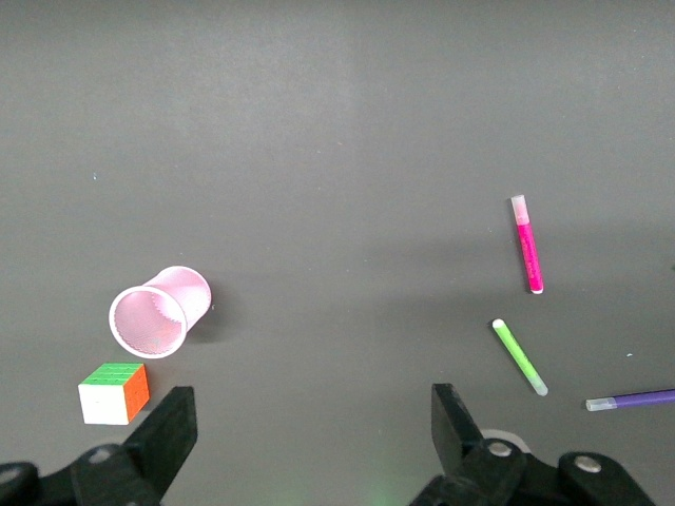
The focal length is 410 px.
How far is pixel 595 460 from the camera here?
0.317 feet

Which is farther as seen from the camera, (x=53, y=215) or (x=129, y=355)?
(x=129, y=355)

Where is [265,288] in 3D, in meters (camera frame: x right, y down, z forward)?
(-0.102, 0.042, 0.554)

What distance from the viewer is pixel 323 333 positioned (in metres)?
0.57

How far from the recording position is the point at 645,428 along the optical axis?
1.901ft

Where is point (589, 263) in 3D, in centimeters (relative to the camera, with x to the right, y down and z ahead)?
(32.1, 0.7, 52.5)

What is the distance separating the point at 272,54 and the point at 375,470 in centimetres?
60.0

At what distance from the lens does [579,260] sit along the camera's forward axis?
0.53m

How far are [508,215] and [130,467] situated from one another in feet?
1.65

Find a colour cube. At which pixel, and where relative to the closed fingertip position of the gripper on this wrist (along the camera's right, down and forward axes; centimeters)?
(112, 393), offset (-29.4, 11.9, 37.5)

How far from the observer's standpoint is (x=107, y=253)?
55.0cm

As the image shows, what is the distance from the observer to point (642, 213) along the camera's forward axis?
19.96 inches

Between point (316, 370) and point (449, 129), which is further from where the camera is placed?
point (316, 370)

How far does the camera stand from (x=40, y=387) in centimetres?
60.9

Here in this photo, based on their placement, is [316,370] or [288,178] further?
[316,370]

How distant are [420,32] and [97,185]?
0.44 meters

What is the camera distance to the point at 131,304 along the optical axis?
1.626 feet

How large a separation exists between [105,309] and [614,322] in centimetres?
69.8
